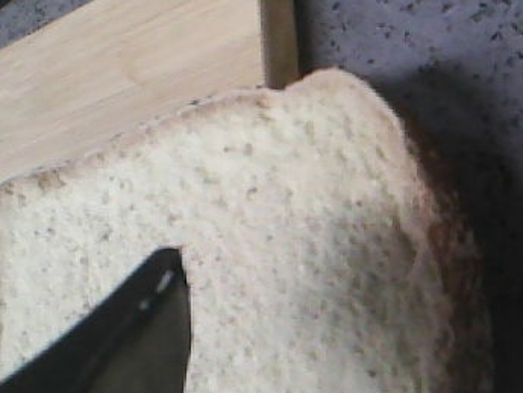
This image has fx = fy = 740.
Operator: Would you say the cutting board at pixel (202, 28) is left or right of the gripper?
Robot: left
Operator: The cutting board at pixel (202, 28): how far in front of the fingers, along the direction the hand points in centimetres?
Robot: 11.2 cm
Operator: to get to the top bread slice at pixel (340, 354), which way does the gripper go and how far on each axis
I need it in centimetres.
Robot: left 0.4 cm / down 2.8 cm / forward 2.0 cm
